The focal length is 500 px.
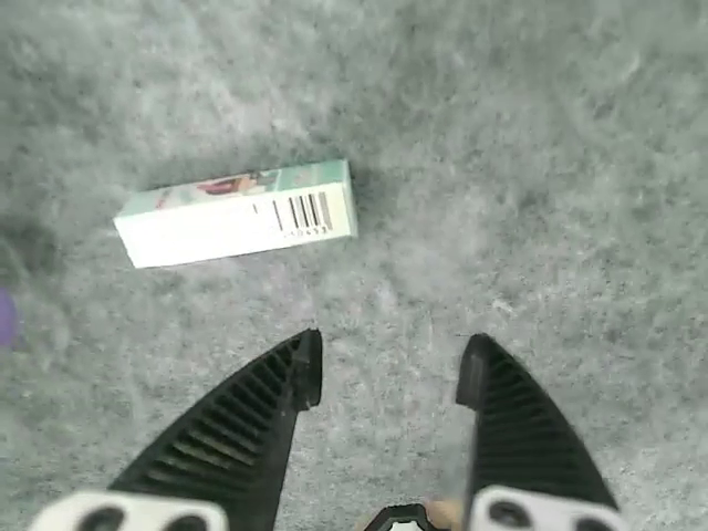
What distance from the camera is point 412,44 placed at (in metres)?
0.12

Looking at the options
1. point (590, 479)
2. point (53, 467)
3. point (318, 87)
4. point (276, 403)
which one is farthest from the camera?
point (53, 467)

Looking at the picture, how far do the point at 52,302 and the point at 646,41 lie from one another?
0.18 meters

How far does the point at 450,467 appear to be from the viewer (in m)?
0.20

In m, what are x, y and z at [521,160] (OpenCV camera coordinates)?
(0.043, -0.029, 0.137)

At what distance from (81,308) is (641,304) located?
0.581 feet

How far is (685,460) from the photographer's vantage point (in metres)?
0.20

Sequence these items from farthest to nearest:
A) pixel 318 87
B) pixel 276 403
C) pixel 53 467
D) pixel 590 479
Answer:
pixel 53 467 > pixel 318 87 > pixel 276 403 > pixel 590 479

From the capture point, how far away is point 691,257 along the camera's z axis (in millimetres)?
154

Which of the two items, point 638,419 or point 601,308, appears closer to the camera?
point 601,308

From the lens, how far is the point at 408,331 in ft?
0.54

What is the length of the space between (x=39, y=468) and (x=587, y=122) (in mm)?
223

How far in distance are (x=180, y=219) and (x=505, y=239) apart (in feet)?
0.30

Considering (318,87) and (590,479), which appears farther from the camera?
(318,87)

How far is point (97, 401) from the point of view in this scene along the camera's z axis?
0.17 metres

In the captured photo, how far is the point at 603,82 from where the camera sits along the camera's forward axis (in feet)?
0.42

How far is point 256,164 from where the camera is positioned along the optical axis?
0.441 feet

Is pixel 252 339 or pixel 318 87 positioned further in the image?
pixel 252 339

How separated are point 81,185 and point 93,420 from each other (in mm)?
90

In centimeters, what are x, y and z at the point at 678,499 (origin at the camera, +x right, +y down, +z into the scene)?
(13.6, 10.1, 21.6)

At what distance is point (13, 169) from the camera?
0.13 metres

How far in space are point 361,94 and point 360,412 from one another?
11.1 cm

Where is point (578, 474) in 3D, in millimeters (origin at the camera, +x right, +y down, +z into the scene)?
(36, 35, 84)
